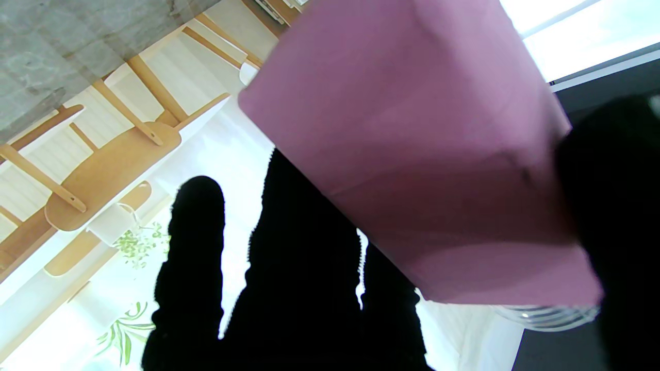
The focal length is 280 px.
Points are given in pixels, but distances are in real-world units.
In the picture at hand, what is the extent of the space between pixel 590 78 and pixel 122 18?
4106mm

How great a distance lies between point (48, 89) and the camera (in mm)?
287

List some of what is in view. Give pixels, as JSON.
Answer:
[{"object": "pink container", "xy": [422, 155]}]

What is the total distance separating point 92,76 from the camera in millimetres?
333

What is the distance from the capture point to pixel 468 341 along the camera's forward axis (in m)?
0.578

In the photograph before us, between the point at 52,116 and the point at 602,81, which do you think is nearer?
the point at 52,116

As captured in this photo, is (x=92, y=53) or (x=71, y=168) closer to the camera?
(x=92, y=53)

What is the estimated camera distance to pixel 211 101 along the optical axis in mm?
406

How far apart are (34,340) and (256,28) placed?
50.2 cm

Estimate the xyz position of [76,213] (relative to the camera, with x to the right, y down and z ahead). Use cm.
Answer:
(-29.5, 3.1, 33.3)

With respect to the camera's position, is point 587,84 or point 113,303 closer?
point 113,303

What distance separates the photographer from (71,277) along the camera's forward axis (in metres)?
0.328

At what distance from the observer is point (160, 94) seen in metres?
0.383

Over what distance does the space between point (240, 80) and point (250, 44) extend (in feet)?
0.216

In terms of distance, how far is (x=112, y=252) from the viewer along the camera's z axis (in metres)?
0.341

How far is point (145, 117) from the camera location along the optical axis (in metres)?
0.373

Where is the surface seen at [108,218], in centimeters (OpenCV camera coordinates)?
(-26.3, 3.8, 34.2)

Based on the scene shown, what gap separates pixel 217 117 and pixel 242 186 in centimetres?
10.6
